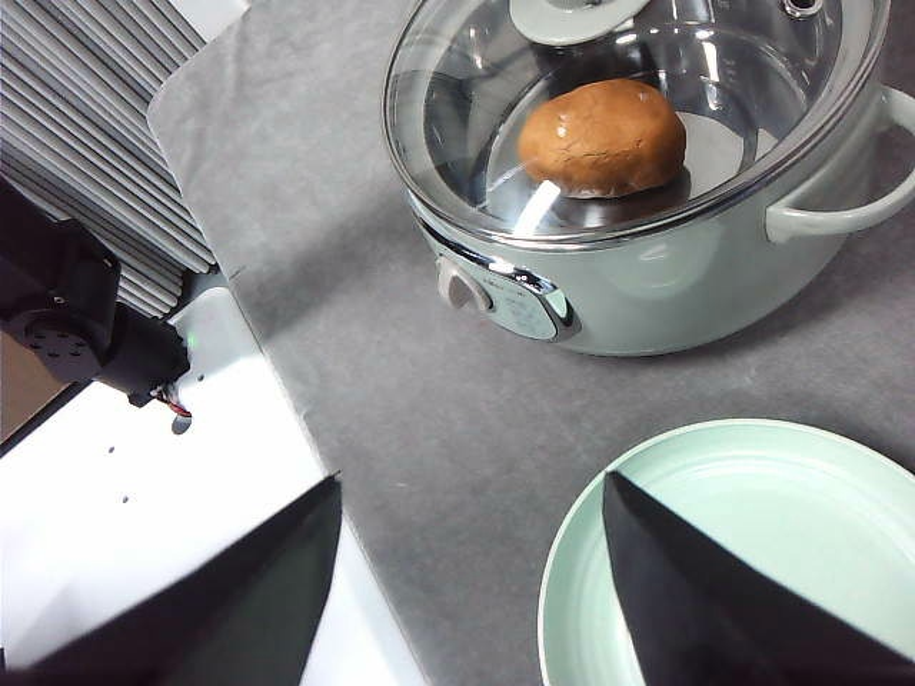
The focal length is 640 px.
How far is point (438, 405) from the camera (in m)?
0.428
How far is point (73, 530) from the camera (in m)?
0.506
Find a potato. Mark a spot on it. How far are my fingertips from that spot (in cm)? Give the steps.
Where the fingertips would meet: pixel (474, 495), depth: about 12.3 cm
Potato: pixel (601, 136), depth: about 34.2 cm
Ahead = object depth - fingertip depth = 34.2 - 12.3 = 21.9 cm
Right of the fingertips: about 6.9 cm
Down from the fingertips: about -13.8 cm
Straight-line distance = sqrt(ahead^2 + right^2 + down^2) = sqrt(21.9^2 + 6.9^2 + (-13.8)^2) = 26.8 cm
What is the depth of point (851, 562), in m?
0.301
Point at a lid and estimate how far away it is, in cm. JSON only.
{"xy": [745, 59], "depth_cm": 36.9}
